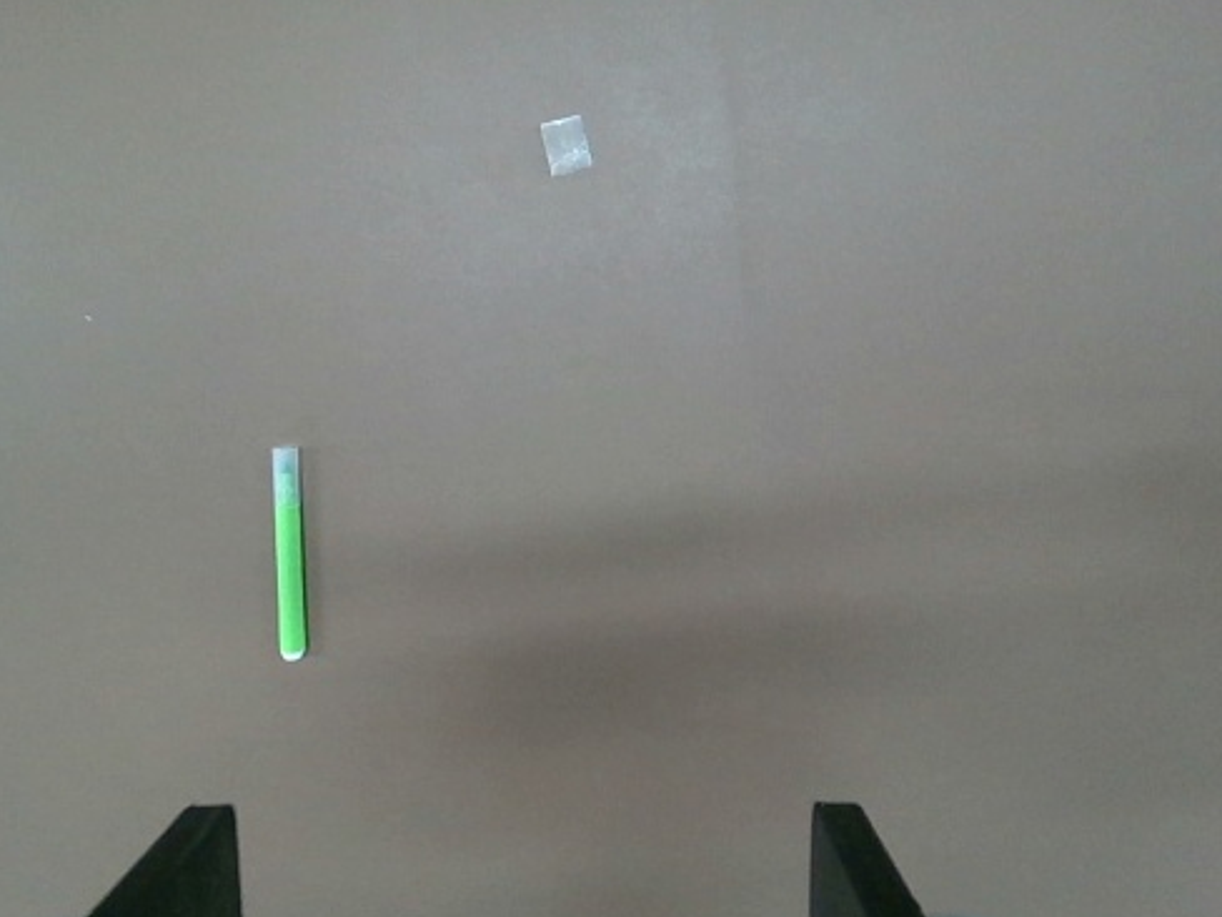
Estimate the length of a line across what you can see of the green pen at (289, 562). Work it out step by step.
Real size: about 13.3 cm
Endpoints: (285, 446), (294, 659)
Apparent size = sqrt((294 - 285)^2 + (659 - 446)^2) = 213 px
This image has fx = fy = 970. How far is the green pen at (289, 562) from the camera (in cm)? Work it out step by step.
Depth = focal length * real size / apparent size = 970 * 13.3 / 213 = 60.6 cm
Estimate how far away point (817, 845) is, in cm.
14.6
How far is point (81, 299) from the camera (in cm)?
57.9
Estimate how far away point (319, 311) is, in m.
0.573
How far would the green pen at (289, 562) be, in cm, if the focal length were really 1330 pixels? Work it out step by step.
Depth = focal length * real size / apparent size = 1330 * 13.3 / 213 = 83.0 cm
